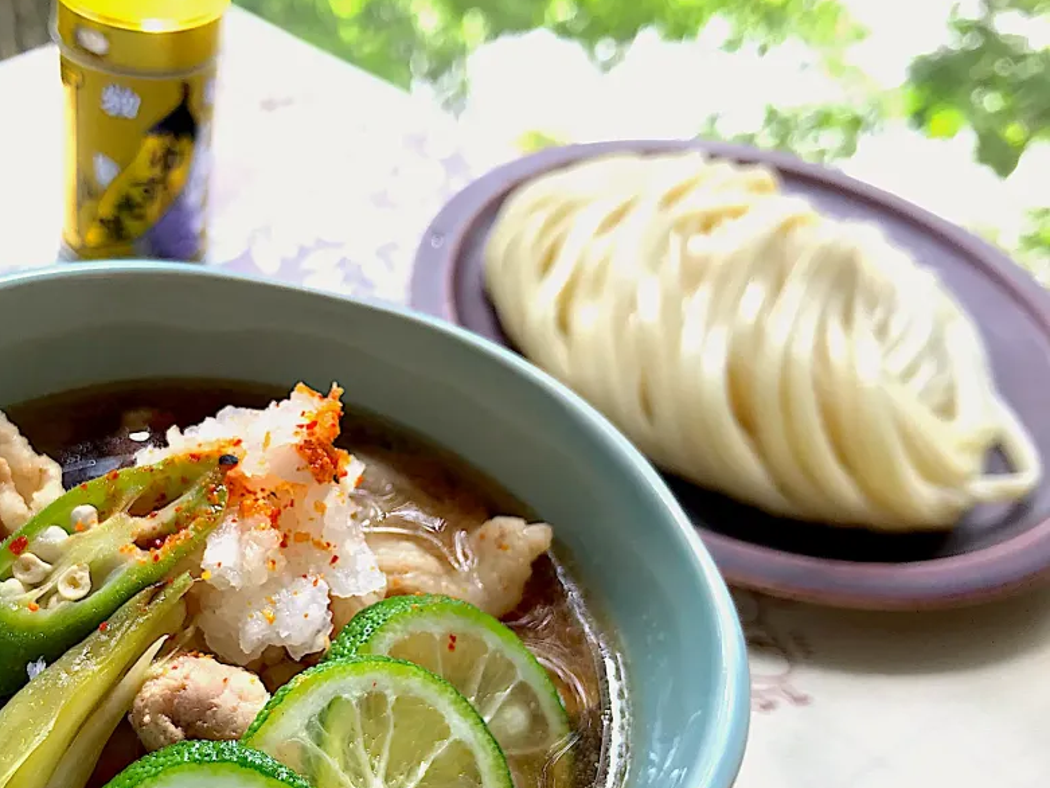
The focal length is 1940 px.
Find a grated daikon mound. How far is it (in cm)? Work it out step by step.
Position in the image: (278, 527)
Edges: (276, 646), (300, 385)
Size in pixels = sqrt((300 - 276)^2 + (646 - 385)^2) = 262 px
Actual size ≈ 4.5 cm
Distance from the camera = focal length * actual size / size in pixels = 1940 * 4.5 / 262 = 33.3 cm
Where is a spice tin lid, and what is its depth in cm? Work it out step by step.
Position in the image: (139, 10)
Edges: (54, 3), (221, 18)
Size in pixels = sqrt((221 - 54)^2 + (18 - 3)^2) = 168 px
Actual size ≈ 3.7 cm
Distance from the camera = focal length * actual size / size in pixels = 1940 * 3.7 / 168 = 42.7 cm
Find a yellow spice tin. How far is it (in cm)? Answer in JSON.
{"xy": [137, 101], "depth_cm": 43.3}
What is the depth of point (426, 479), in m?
0.374
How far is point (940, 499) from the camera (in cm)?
42.9
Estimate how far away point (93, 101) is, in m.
0.435
